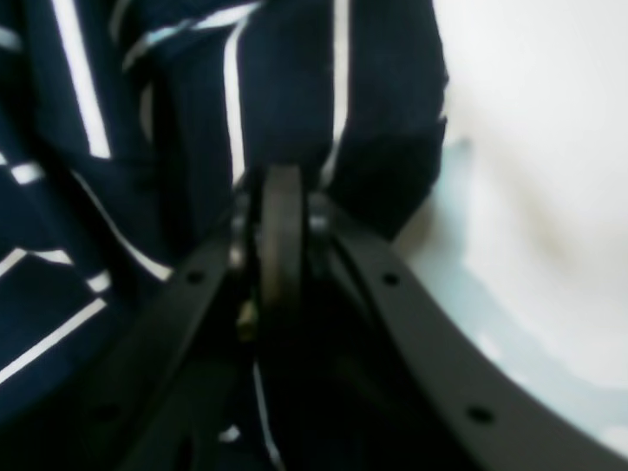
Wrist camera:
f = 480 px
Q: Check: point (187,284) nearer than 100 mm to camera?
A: yes
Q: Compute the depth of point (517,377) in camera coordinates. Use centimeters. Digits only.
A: 14.3
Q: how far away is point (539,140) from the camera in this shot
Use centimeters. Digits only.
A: 12.3
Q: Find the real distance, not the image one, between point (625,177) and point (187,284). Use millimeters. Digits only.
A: 112
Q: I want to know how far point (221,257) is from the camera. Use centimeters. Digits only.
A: 8.8
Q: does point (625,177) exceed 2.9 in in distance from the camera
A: yes
